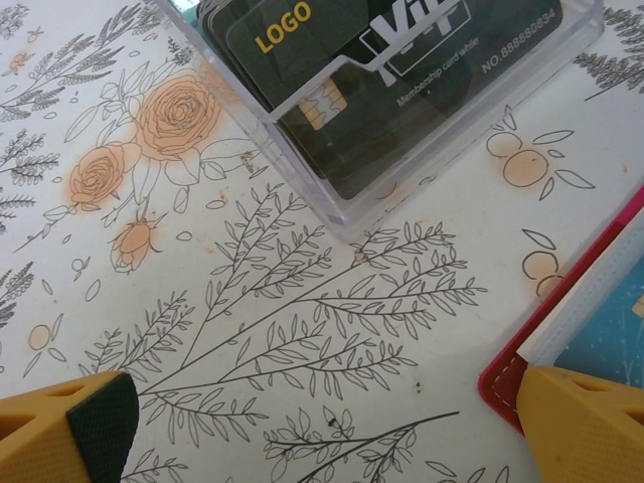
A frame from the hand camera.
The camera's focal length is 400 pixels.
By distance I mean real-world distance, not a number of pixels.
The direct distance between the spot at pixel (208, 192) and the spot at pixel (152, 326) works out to 2.0 inches.
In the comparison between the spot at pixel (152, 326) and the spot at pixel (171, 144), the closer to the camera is the spot at pixel (152, 326).
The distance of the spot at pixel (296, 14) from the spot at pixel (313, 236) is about 2.5 inches.
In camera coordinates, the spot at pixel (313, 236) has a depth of 5.0 inches.
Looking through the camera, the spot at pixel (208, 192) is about 5.6 inches away.
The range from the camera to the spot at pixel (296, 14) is 3.7 inches.
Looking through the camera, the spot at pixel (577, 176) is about 4.4 inches away.
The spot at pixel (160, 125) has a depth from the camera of 6.3 inches.
